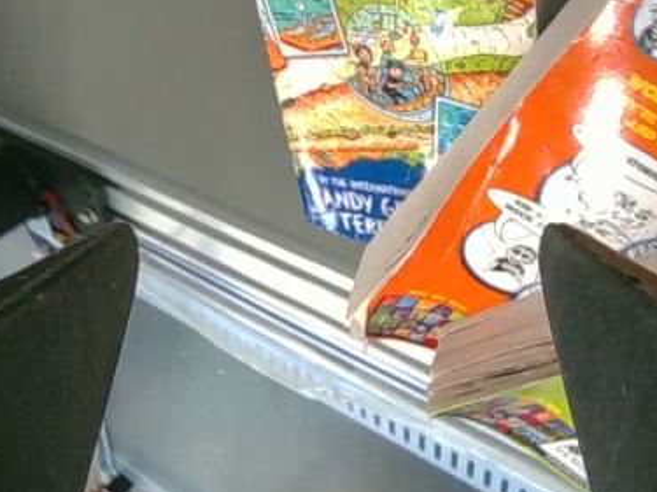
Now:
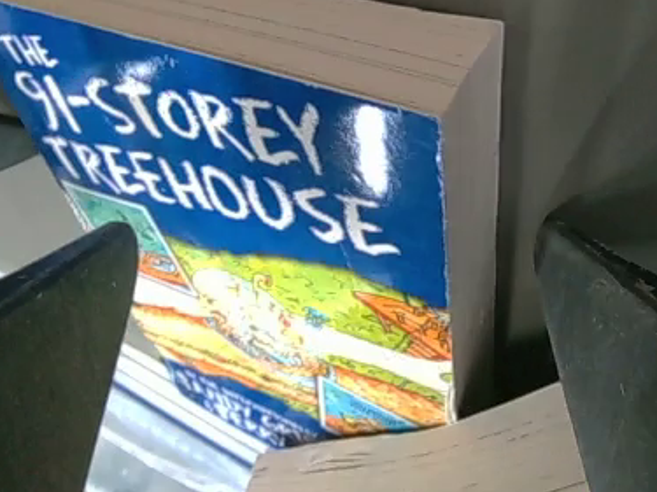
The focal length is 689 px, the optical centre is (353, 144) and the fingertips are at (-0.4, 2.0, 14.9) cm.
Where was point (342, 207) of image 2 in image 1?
out of view
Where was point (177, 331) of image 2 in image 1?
[322, 118]
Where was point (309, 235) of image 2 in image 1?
out of view
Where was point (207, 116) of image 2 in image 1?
out of view
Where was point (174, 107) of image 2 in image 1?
out of view
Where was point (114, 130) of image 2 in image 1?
out of view
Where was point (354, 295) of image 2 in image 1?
out of view
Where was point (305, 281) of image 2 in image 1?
out of view
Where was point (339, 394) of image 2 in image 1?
[451, 113]
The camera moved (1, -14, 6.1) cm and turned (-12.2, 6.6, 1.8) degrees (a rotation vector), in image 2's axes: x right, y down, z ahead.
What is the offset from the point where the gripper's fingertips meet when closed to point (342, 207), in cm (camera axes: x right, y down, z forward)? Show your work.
Same point in image 1: out of view, so can't triangulate
Depth by eye ≈ 13.3 cm
Right of the camera = (x − centre x) × depth ÷ focal length = (342 − 353) × 13.3 ÷ 689 = -0.2 cm
Down from the camera = (y − centre y) × depth ÷ focal length = (207 − 144) × 13.3 ÷ 689 = 1.2 cm
From the fingertips = (right, down, depth) − fingertips = (-0.2, 1.2, 13.3) − (-0.4, 2.0, 14.9) = (0.2, -0.8, -1.6) cm
Is that point where the fingertips would close? maybe
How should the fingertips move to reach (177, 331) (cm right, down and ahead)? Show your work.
Same point in image 1: (322, 118)
Lens distortion: small
Without the rotation = (322, 118) rotated by (12.2, -6.6, -1.8) degrees = (236, -31)
Shift in y = -31 − 331 = -362 px
Pixels from centre = -31 − 144 = -175 px
Depth = (focal length × move down − pixels from centre × move ahead) ÷ shift = (689 × (-14) − (-175) × 6.1) ÷ (-362) = (-9646 − (-1067.5)) ÷ (-362) = -8578.5 ÷ (-362) = 23.7 cm
Right of the camera = (x − centre x) × depth ÷ focal length = (177 − 353) × 23.7 ÷ 689 = -6.1 cm
Down from the camera = (y − centre y) × depth ÷ focal length = (331 − 144) × 23.7 ÷ 689 = 6.4 cm
From the fingertips = (right, down, depth) − fingertips = (-6.1, 6.4, 23.7) − (-0.4, 2.0, 14.9) = (-5.7, 4.4, 8.8) cm
Is that point where the fingertips would close? no
